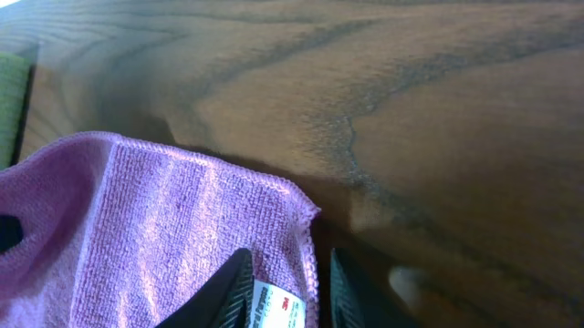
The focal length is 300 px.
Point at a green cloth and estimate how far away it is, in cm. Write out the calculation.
Location: (13, 96)
Opposite edges: (14, 56), (14, 150)
Size in the image = 150 - 56 = 94 px
True size ~ 9.8 cm
Depth = focal length * true size / size in the image = 300 * 9.8 / 94 = 31.3 cm
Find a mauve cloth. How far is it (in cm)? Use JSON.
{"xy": [139, 210], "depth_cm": 15.2}
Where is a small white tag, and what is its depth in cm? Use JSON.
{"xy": [278, 309], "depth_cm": 10.6}
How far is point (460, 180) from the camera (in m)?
0.084
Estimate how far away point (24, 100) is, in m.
0.311
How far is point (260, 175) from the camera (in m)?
0.120
